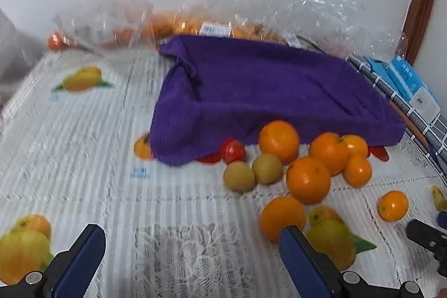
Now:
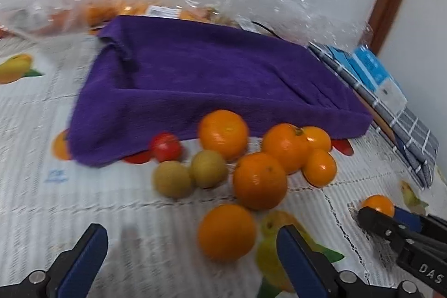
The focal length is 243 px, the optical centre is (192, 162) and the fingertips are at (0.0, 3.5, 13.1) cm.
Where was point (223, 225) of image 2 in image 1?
[278, 215]
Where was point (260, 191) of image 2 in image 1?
[309, 189]
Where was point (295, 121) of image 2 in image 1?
[337, 130]
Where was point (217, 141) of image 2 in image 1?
[274, 147]
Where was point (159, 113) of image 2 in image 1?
[225, 123]
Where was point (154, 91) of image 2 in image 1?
[220, 104]
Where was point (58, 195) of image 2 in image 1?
[142, 188]
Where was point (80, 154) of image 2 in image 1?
[161, 155]
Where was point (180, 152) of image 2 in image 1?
[244, 155]
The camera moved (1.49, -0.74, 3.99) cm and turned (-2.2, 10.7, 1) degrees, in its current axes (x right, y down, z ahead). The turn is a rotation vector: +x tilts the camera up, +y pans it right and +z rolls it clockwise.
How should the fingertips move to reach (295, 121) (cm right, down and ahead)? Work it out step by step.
Match in image 1: (337, 130)
Lens distortion: too large to triangulate
Depth by eye ≈ 22.0 cm
Right of the camera ≈ 10.1 cm
Down from the camera ≈ -4.0 cm
From the fingertips = (right, down, depth) - fingertips = (10.1, -4.0, 22.0) - (0.0, 3.5, 13.1) = (10.1, -7.5, 8.9) cm
Between the fingers? no
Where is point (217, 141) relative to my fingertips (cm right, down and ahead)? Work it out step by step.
Match in image 1: (274, 147)
Lens distortion: small
With the camera's turn undone = (274, 147) rotated by (2.2, -10.7, -1) degrees = (226, 137)
Disparity in x = 226 - 217 = 9 px, too small to triangulate
Depth by eye ≈ 17.8 cm
Right of the camera = (x - centre x) * depth / focal length = (217 - 192) * 17.8 / 243 = 1.8 cm
Down from the camera = (y - centre y) * depth / focal length = (141 - 162) * 17.8 / 243 = -1.5 cm
From the fingertips = (right, down, depth) - fingertips = (1.8, -1.5, 17.8) - (0.0, 3.5, 13.1) = (1.8, -5.0, 4.7) cm
Between the fingers? no
